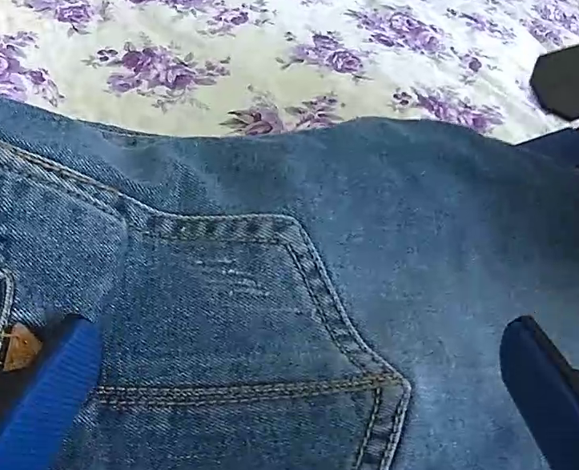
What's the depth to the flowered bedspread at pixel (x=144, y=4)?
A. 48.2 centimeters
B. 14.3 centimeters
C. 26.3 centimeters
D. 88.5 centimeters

C.

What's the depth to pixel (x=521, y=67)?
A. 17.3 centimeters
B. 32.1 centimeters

B.

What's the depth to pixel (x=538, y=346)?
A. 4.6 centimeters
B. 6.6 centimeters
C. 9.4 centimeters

C.

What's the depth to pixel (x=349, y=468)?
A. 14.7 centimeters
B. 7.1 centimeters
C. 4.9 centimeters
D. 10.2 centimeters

D.

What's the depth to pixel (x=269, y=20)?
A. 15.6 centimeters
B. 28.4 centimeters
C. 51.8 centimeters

B.

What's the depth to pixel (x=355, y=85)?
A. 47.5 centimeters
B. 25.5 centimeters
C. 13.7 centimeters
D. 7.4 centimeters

B.

